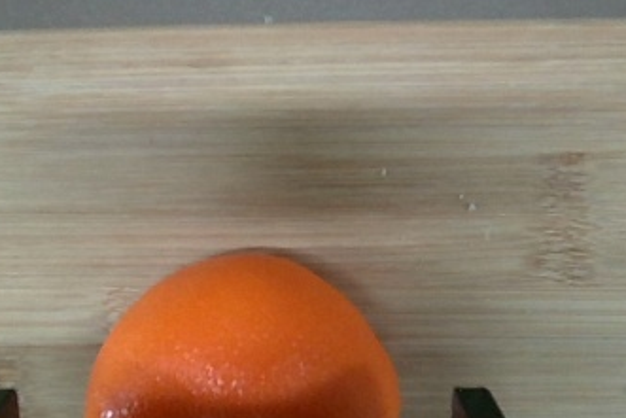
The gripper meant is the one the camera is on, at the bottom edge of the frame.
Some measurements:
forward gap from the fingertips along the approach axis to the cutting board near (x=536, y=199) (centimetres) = 3.7
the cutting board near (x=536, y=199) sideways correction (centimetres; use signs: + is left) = -7.8
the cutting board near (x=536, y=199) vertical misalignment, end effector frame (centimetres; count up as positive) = 4.0
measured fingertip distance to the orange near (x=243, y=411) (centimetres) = 0.8
